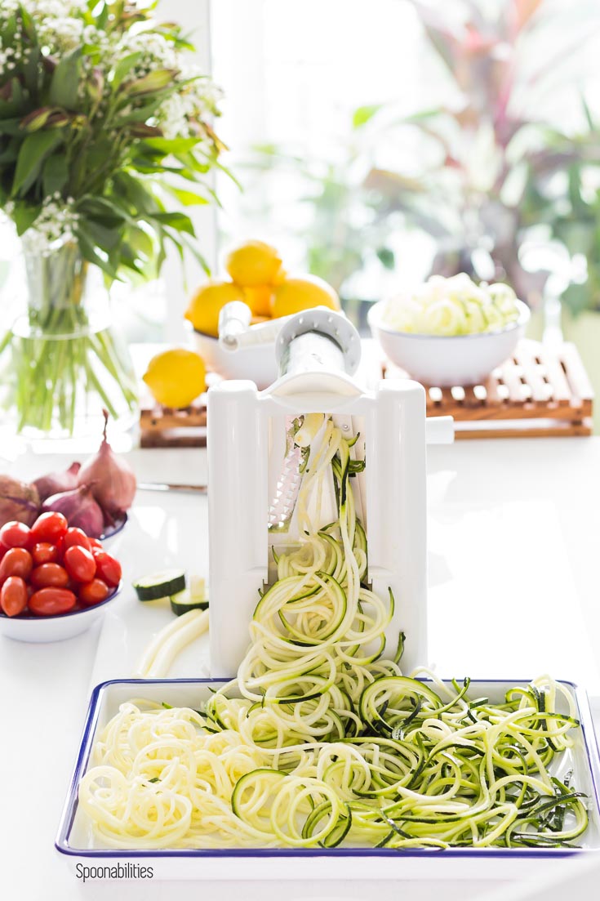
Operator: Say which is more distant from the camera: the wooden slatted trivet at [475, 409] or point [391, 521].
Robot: The wooden slatted trivet at [475, 409].
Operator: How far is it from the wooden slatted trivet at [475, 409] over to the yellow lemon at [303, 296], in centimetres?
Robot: Approximately 22.0 cm.
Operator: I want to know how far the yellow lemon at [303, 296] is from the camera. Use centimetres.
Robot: Approximately 180.0 cm.
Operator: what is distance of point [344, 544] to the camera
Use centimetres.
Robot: Approximately 135.0 cm.
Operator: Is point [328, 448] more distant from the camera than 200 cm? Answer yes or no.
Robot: No.
